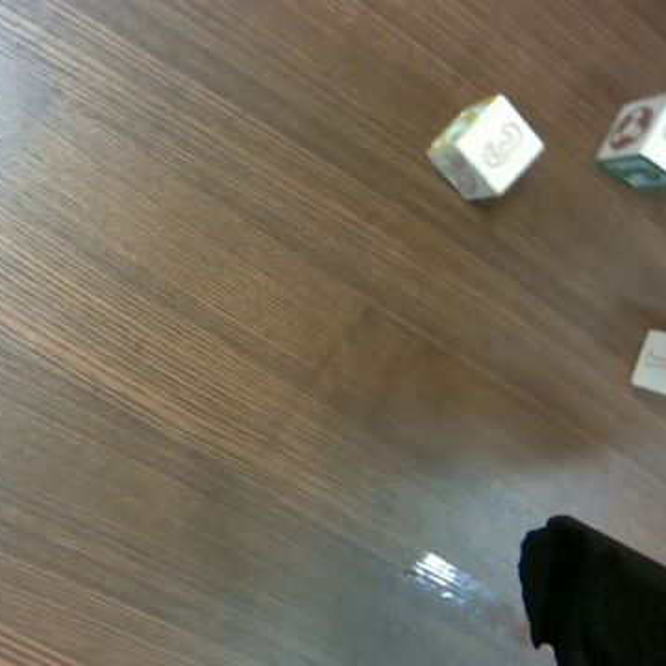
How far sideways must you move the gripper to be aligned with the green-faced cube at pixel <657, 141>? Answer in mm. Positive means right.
+180
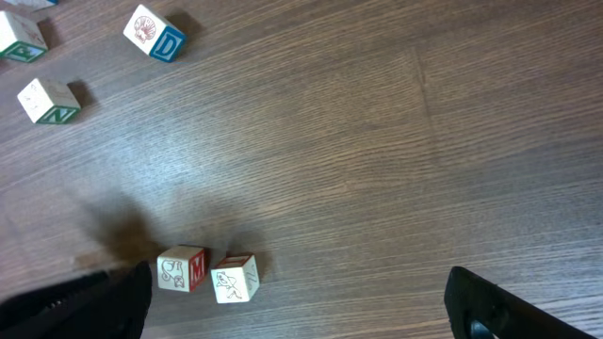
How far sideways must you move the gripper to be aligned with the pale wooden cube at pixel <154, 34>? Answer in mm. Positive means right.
-120
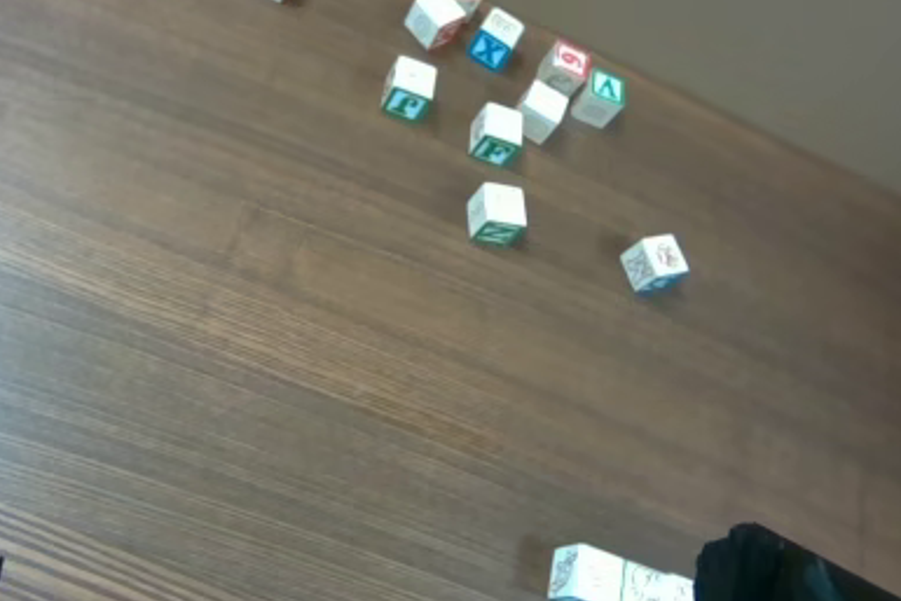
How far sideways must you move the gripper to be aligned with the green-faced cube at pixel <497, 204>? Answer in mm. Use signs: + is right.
+96
